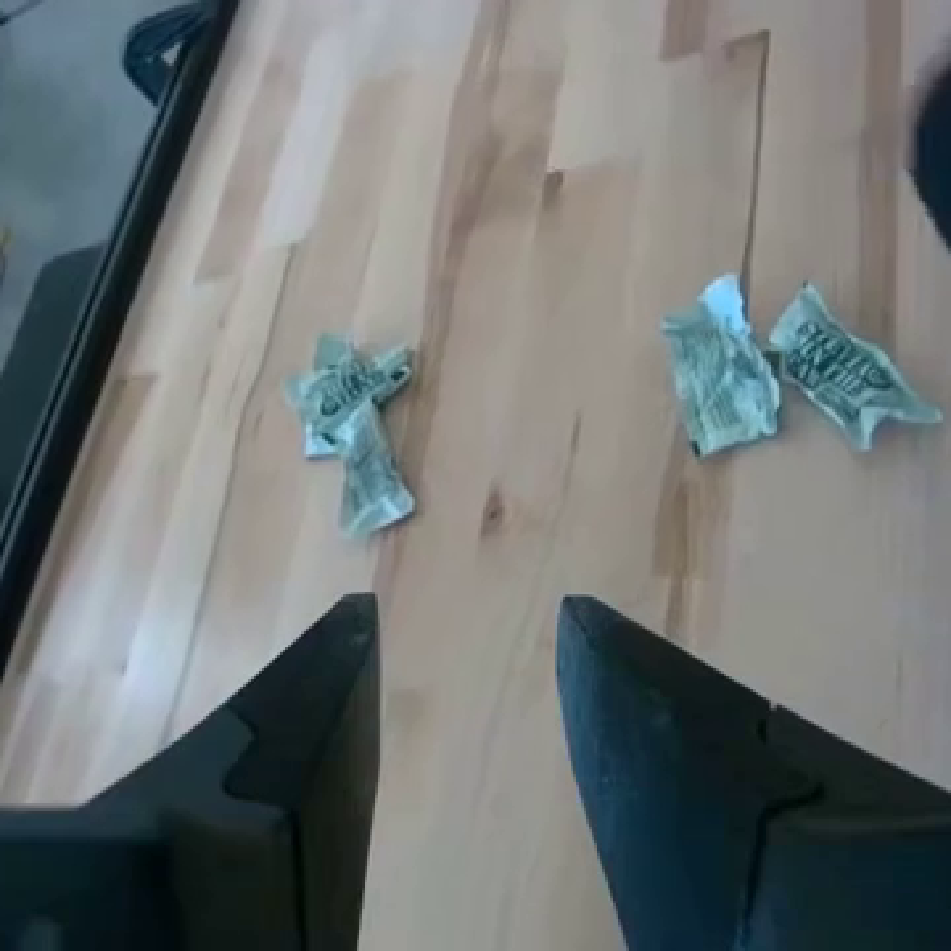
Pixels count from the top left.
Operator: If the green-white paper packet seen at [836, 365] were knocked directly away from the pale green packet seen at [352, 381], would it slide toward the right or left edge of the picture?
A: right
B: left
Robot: A
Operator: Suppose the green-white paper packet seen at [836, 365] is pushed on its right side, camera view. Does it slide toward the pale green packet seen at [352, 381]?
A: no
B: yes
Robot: B
